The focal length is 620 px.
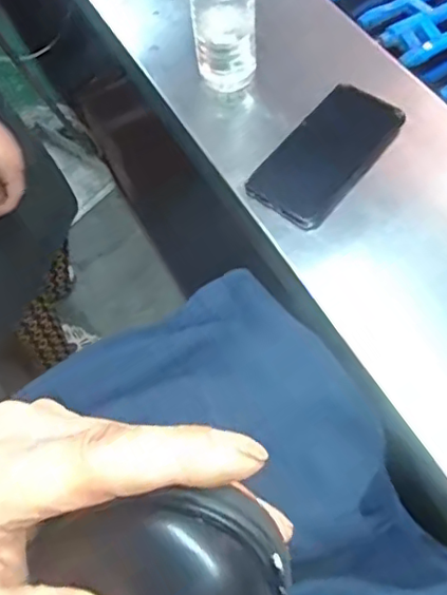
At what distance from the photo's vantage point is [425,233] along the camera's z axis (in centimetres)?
55.3

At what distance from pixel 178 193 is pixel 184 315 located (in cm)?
94.7

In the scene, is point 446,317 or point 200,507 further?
point 446,317

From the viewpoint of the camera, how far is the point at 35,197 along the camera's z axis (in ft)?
3.32

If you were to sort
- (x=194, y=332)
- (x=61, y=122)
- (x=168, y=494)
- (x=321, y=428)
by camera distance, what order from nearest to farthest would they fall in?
(x=168, y=494), (x=321, y=428), (x=194, y=332), (x=61, y=122)

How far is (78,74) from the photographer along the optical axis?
1822 mm

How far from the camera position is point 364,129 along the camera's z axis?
0.61m

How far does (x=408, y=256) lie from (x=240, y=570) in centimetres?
39.9

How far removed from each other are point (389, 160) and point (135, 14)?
0.38 metres

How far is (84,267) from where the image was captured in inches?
59.76

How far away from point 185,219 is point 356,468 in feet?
3.37

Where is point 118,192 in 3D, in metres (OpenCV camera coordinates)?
(-0.266, -0.269, 1.549)

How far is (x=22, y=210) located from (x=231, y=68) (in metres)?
0.52

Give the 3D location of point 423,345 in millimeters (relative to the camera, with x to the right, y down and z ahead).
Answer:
(159, 36, 513)

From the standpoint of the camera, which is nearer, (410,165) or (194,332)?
(194,332)

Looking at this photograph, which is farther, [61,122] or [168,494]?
[61,122]

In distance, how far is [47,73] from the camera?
1.80 m

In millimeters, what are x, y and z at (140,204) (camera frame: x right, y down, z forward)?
(-203, -229, 1485)

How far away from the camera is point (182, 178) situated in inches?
55.86

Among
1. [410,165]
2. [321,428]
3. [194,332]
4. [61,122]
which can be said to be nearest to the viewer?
[321,428]

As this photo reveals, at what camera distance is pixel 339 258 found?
21.80 inches

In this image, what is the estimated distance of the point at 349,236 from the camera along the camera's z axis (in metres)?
0.56
